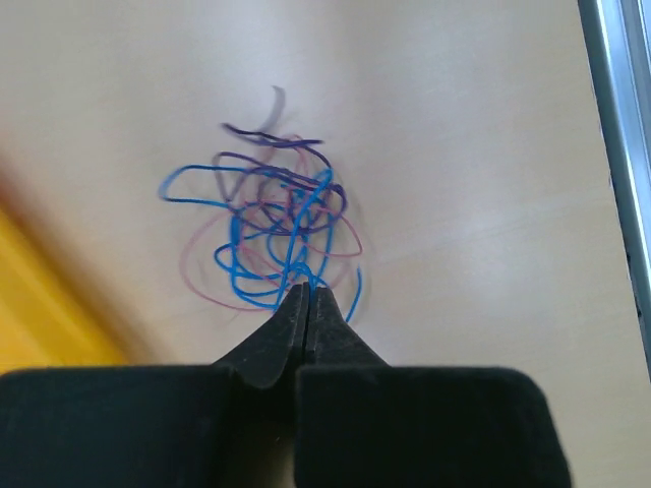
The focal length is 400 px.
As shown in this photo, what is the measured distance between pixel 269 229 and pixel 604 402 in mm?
207

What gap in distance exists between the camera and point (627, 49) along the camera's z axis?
18.9 cm

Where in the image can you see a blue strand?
(244, 290)

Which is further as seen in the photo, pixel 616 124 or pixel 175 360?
pixel 175 360

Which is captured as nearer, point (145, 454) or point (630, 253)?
point (145, 454)

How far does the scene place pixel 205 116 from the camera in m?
0.212

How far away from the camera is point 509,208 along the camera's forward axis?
205 mm

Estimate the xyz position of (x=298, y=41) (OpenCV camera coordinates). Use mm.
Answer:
(-15, -107, 202)

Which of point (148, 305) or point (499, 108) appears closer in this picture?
point (499, 108)

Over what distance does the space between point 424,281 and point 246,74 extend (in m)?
0.144

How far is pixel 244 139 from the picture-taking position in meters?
0.212

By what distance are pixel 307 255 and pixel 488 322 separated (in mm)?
105

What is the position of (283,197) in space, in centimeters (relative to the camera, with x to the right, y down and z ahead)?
(-2.4, -2.8, 21.5)

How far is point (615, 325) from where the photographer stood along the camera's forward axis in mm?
209

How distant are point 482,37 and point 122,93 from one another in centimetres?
19.0

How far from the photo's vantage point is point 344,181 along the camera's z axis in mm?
211

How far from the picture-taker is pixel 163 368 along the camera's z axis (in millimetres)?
35

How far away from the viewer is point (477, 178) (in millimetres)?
205
